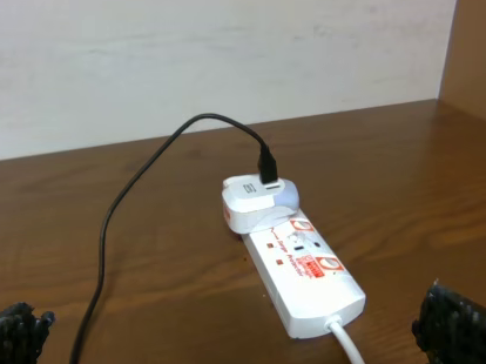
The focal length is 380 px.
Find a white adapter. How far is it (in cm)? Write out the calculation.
Pixel: (260, 204)
Opposite edges: (224, 207), (297, 198)
Apparent span = sqrt((297 - 224)^2 + (207 - 198)^2) = 74 px
True span: about 6.8 cm
Distance = focal length * true span / apparent span = 380 * 6.8 / 74 = 34.9 cm
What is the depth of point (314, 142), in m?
0.563
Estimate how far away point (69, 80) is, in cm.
53.9
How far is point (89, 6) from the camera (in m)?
0.500
